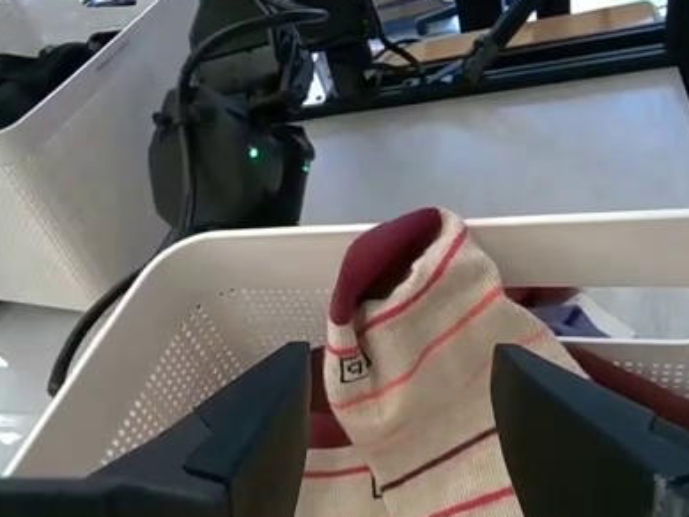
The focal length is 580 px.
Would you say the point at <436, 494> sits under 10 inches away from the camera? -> Yes
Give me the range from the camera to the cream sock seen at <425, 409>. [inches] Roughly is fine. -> The cream sock seen at <425, 409> sits about 7 inches away.
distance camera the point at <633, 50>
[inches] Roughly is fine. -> Approximately 25 inches.
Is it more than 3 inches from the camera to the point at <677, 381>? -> Yes
